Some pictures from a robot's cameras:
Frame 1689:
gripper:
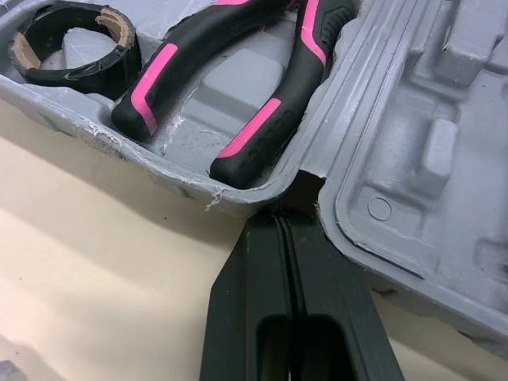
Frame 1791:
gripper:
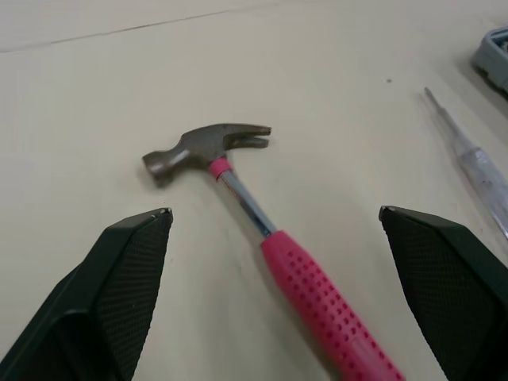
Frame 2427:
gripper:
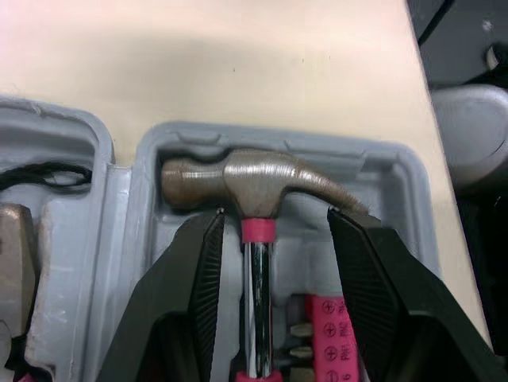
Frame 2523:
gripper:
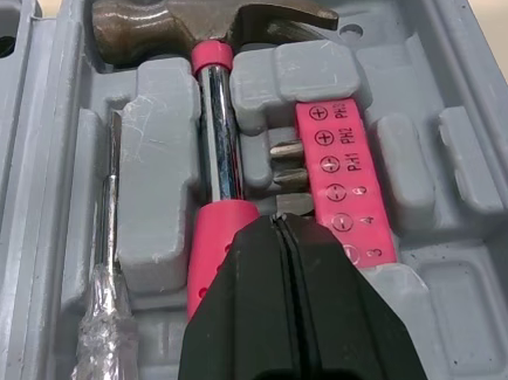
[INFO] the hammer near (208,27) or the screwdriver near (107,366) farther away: the hammer
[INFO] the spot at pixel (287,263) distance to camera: 8 centimeters
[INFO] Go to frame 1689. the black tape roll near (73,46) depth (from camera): 11 centimeters
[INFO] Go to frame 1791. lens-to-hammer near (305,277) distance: 14 centimeters
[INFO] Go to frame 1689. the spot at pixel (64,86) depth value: 10 centimeters
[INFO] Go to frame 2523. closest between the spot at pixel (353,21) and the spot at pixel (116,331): the spot at pixel (116,331)
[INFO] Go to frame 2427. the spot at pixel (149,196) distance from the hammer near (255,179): 4 centimeters
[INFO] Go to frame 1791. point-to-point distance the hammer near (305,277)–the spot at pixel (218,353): 5 centimeters
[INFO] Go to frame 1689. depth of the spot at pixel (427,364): 8 centimeters
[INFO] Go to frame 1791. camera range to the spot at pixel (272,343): 14 centimeters
